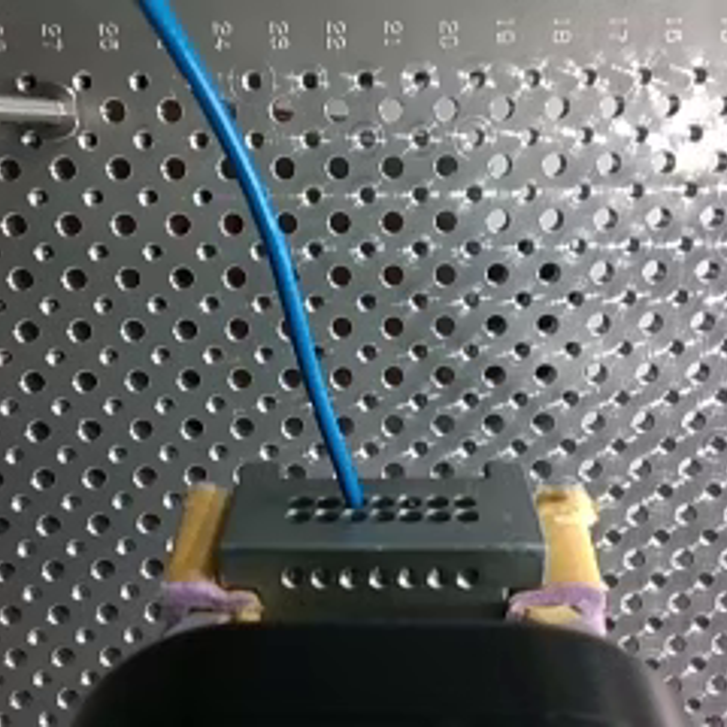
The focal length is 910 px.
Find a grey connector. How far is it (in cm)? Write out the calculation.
Position in the image: (380, 534)
Endpoints: (216, 542), (543, 542)
Size in pixels = 543 − 216 = 327 px
Actual size ≈ 4.1 cm
Distance from the camera = focal length × actual size / size in pixels = 910 × 4.1 / 327 = 11.4 cm
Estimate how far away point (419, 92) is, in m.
0.329
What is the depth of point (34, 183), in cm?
33.5
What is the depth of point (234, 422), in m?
0.362
